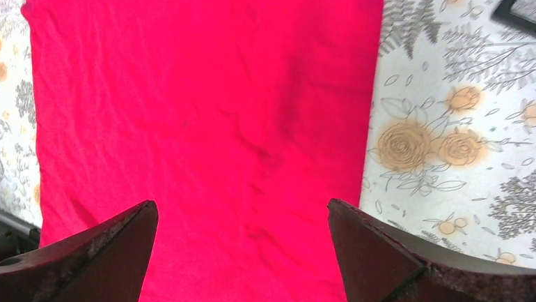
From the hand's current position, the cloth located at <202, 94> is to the left.
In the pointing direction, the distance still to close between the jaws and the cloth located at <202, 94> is 18.6 centimetres.
